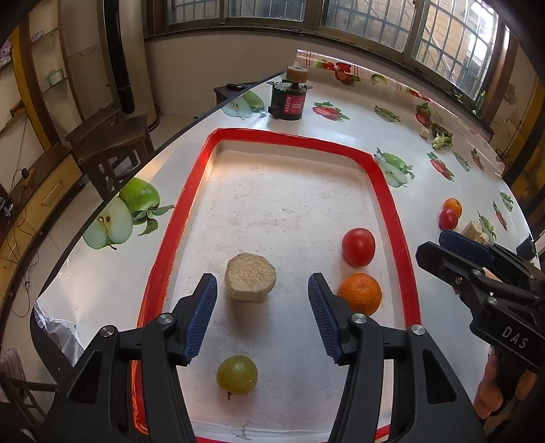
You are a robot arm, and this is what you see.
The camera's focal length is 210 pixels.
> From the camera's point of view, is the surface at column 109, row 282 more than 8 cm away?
Yep.
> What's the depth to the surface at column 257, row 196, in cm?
That's 21.1 cm.
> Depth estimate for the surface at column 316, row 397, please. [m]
Estimated at 0.111 m.
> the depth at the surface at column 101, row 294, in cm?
The depth is 13.7 cm.
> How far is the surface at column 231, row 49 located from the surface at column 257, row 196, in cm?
My estimate is 148.8 cm.
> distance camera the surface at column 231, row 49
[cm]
I'd say 108.0 cm.
